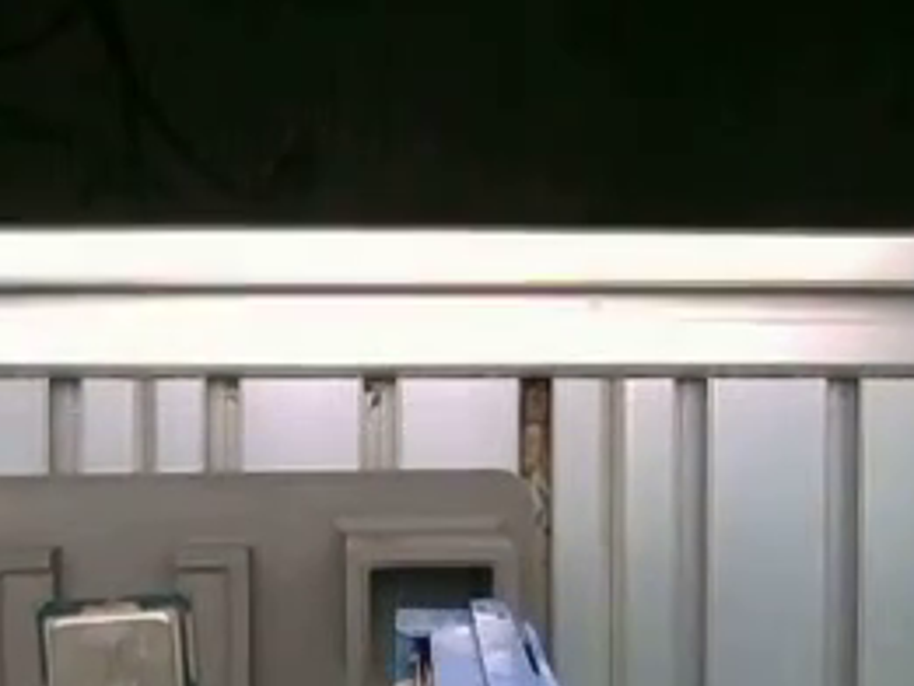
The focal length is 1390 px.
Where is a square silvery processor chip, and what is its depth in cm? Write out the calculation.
Position in the image: (113, 656)
Edges: (43, 680), (190, 670)
Apparent span = √((190 - 43)² + (680 - 670)²) = 147 px
True span ≈ 3.5 cm
Depth = focal length · true span / apparent span = 1390 · 3.5 / 147 = 33.1 cm
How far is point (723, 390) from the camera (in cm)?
35.8
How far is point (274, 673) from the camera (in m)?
0.345
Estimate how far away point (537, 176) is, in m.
1.198
